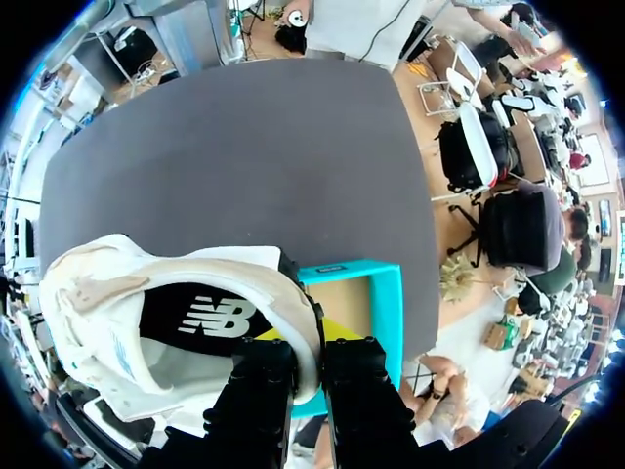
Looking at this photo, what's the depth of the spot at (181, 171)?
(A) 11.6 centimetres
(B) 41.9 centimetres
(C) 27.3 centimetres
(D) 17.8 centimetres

B

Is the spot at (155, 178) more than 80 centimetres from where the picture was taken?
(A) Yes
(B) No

B

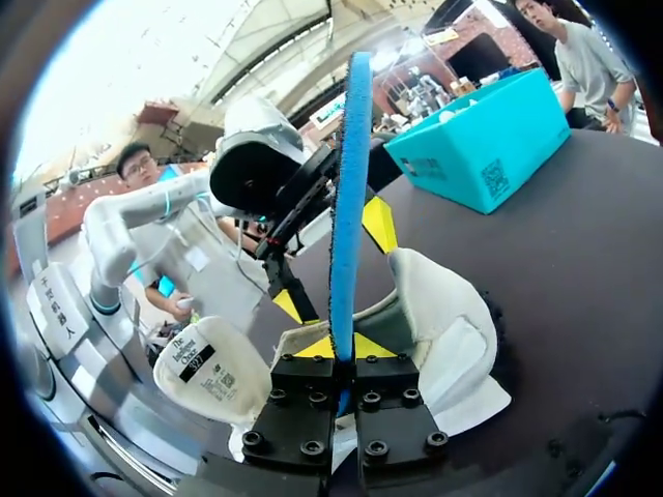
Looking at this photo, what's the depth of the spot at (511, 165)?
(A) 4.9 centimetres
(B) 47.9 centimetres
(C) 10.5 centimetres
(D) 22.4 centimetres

D

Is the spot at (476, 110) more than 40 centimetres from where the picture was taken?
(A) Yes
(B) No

B

